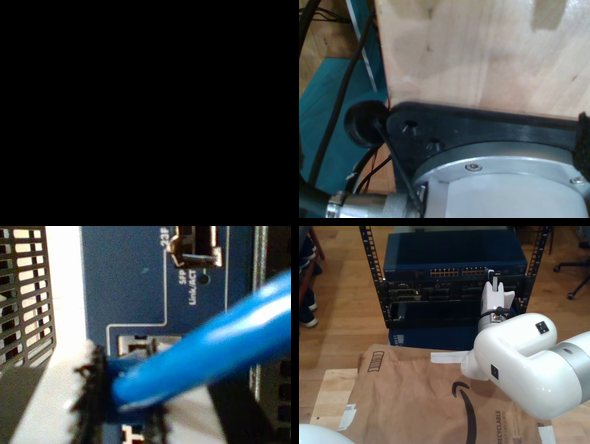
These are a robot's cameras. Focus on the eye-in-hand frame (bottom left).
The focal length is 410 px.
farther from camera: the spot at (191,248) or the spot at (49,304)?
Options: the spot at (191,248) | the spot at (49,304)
the spot at (49,304)
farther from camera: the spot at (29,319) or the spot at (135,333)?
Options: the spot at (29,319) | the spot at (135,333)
the spot at (29,319)
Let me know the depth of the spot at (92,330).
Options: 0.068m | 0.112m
0.112m
